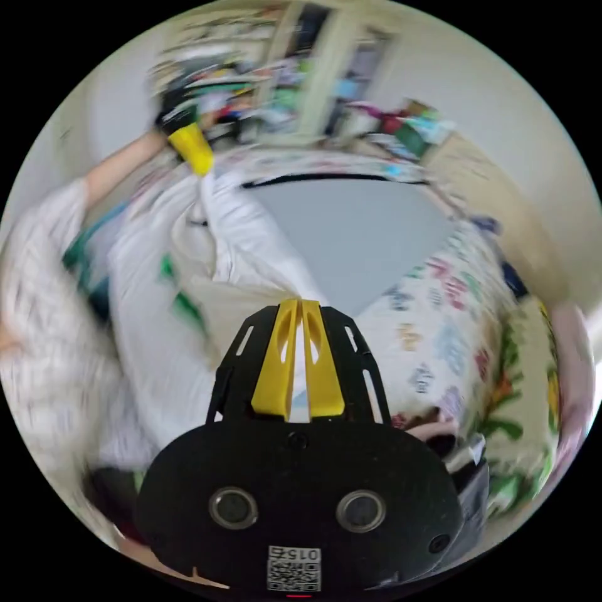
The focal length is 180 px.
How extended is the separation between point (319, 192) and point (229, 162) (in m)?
0.434

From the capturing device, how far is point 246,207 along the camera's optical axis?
46.1 cm

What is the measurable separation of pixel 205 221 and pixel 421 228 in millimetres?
876

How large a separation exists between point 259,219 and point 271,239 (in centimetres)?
8.6

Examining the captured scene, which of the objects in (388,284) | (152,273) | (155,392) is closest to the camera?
(155,392)

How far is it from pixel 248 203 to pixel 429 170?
197.4cm

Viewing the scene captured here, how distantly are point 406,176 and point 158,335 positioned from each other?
5.773 ft

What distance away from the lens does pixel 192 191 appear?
45.6cm

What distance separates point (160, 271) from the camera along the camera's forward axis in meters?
0.338

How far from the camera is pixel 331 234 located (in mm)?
490

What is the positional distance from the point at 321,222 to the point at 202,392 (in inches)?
20.77

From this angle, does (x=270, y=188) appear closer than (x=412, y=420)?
No

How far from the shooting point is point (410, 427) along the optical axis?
0.313 metres

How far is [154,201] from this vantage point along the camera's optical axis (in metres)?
0.410

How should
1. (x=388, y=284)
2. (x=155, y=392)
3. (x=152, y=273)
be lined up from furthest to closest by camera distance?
(x=388, y=284) > (x=152, y=273) > (x=155, y=392)

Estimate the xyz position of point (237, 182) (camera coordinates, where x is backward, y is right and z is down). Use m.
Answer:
(-0.508, -0.216, -0.417)

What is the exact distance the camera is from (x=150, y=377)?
25.6cm

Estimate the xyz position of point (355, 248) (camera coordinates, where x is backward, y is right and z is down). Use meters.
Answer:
(-0.489, 0.164, -0.161)

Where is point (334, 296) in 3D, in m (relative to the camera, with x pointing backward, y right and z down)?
(-0.410, 0.081, -0.016)

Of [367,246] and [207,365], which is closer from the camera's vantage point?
[207,365]

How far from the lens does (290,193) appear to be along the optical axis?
0.533m

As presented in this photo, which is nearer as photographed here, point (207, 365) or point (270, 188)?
point (207, 365)

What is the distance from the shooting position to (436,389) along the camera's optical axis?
1.201 feet
